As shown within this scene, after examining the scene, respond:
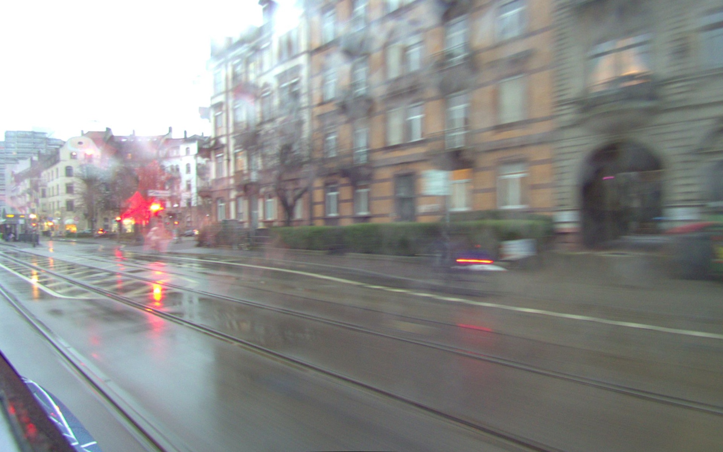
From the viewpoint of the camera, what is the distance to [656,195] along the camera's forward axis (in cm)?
3886

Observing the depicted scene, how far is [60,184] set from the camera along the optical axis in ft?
251

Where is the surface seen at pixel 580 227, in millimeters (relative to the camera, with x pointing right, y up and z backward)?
(8903, -116, -14902)

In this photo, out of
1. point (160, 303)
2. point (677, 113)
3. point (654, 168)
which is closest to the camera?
point (677, 113)

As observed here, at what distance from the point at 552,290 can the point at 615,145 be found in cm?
1263

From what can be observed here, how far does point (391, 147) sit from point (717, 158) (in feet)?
42.9

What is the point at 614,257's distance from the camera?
37.3ft

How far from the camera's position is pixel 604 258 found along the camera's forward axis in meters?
11.4

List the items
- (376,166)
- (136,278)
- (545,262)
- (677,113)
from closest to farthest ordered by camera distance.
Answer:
(136,278)
(545,262)
(677,113)
(376,166)

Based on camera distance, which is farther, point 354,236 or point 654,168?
point 654,168

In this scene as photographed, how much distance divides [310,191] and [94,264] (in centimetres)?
1300

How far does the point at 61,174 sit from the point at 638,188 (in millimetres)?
95880

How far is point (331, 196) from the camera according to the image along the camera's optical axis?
25.9 metres

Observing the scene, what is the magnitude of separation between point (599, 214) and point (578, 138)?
774cm

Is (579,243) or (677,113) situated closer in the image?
(677,113)

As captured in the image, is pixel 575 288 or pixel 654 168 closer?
pixel 575 288

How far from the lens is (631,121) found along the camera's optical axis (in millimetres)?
13294

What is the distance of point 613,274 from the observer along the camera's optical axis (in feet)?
29.6

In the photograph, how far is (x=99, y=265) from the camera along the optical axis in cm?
1485

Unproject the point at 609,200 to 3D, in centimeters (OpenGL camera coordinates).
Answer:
(1530, 140, -2265)

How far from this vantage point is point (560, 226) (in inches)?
586

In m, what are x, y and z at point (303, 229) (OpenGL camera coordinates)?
(-2.50, -0.25, -17.83)

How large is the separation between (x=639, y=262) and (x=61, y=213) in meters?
94.8
